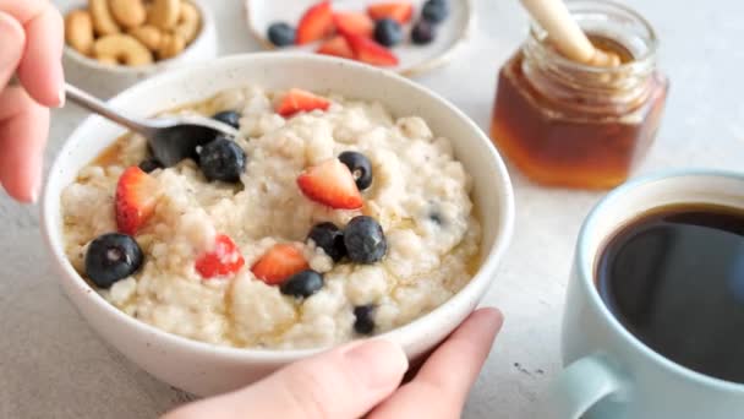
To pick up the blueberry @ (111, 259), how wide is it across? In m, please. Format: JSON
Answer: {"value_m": 0.017}
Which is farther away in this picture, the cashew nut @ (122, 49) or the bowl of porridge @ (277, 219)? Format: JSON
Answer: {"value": "cashew nut"}
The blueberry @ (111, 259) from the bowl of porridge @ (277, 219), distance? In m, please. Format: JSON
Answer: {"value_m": 0.055}
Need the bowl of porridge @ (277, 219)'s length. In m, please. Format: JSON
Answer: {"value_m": 0.145}
